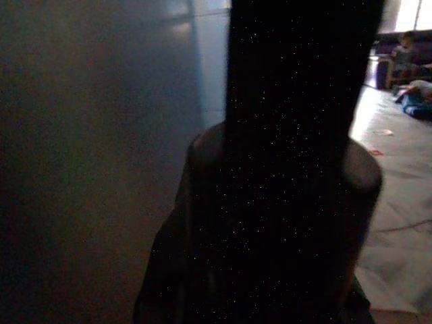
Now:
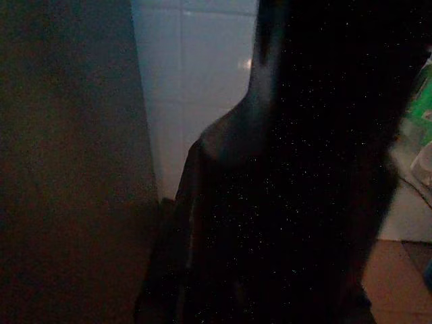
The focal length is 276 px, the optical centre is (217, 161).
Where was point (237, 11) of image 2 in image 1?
hidden
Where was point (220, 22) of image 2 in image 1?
hidden
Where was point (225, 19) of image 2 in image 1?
hidden
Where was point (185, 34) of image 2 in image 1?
hidden
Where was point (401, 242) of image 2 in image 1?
out of view
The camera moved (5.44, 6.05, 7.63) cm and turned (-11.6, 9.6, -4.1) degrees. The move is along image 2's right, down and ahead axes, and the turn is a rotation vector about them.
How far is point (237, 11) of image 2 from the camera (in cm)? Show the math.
Same point in image 1: hidden, so can't triangulate
Estimated depth ≈ 59.0 cm
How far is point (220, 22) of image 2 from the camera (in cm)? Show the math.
Same point in image 1: hidden, so can't triangulate
Estimated depth ≈ 60.5 cm
